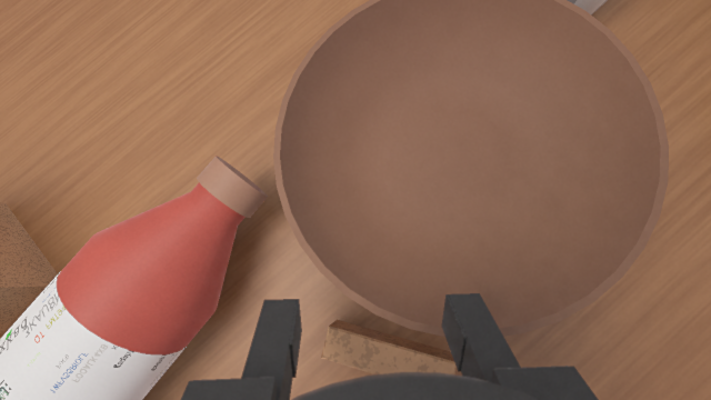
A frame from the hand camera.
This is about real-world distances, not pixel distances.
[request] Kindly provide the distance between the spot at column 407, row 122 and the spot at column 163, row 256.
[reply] approx. 0.132 metres
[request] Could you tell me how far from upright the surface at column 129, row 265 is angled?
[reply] approx. 64 degrees
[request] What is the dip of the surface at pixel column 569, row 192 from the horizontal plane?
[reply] approx. 38 degrees
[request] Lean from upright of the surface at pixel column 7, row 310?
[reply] approx. 0 degrees
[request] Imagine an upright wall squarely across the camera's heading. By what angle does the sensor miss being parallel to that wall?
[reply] approx. 76 degrees
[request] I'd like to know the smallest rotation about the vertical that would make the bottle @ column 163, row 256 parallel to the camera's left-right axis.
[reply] approx. 51 degrees
